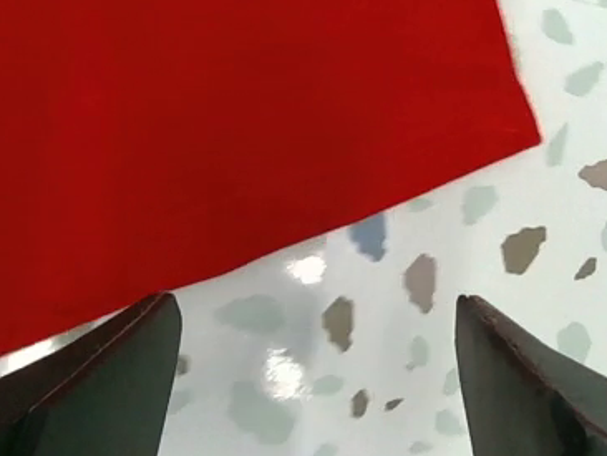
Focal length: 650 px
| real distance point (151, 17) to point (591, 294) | 178 millimetres |
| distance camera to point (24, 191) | 185 millimetres |
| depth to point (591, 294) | 233 millimetres |
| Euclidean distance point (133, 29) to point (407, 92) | 82 millimetres |
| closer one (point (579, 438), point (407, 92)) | point (579, 438) |
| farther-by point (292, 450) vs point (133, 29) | 47 millimetres |
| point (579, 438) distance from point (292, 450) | 165 millimetres |
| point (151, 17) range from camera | 178 millimetres |
